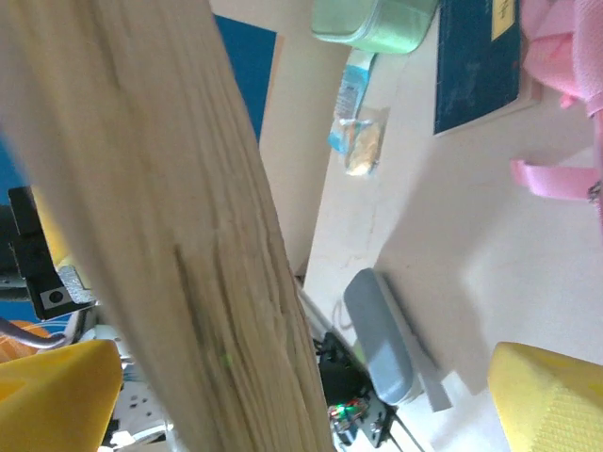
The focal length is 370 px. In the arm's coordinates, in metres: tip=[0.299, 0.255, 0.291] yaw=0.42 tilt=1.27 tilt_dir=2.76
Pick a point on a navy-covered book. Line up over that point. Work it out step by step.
Navy-covered book: at (480, 32)
Going straight down, the gripper lands: right of the picture
Error right in the picture ~ -0.124 m
Error up in the picture ~ 0.316 m
Picture right, in the arm's axes = (cos(yaw), sin(yaw)) = (cos(0.42), sin(0.42)) = (0.913, 0.408)
Picture up, in the arm's axes = (-sin(yaw), cos(yaw)) = (-0.408, 0.913)
Move = error right * picture right + error up * picture up = -0.124 * (0.913, 0.408) + 0.316 * (-0.408, 0.913) = (-0.242, 0.238) m
Target = tip + move = (0.299, 0.255) + (-0.242, 0.238) = (0.057, 0.493) m
Length of the move = sqrt((-0.242)**2 + 0.238**2) = 0.339 m
Lined up before the move (within 0.02 m)? 0.339 >= 0.02, so no
